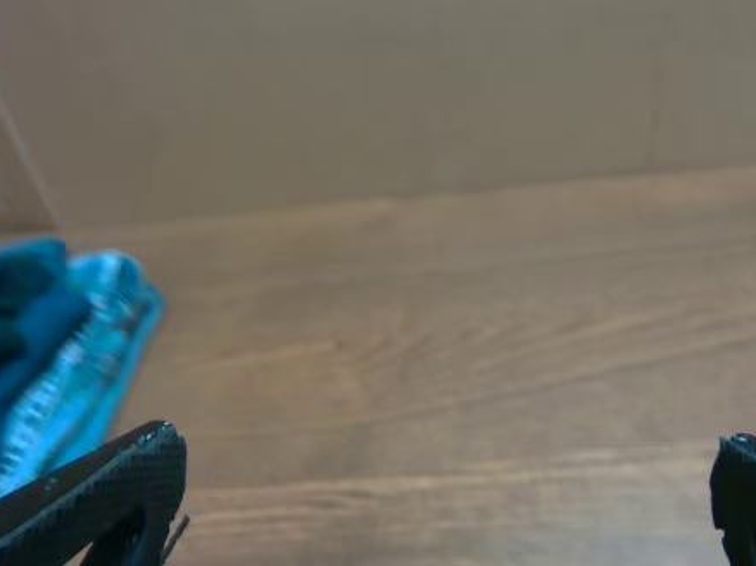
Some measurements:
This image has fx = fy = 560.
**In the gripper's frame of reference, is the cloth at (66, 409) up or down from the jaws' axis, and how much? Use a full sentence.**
The up/down offset of the cloth at (66, 409) from the tool axis, in gripper coordinates, is 15.1 cm down.

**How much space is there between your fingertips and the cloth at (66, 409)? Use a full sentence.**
Measured from the fingertips, the cloth at (66, 409) is 32.7 cm away.

